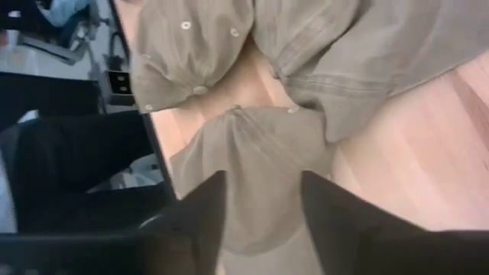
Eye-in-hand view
### If the end effector travels 4 inches straight along where it's pointed, does it stop short of the hat near (192, 31)?
Yes

### With respect to the gripper, is the hat near (192, 31) located on the left or on the right?
left

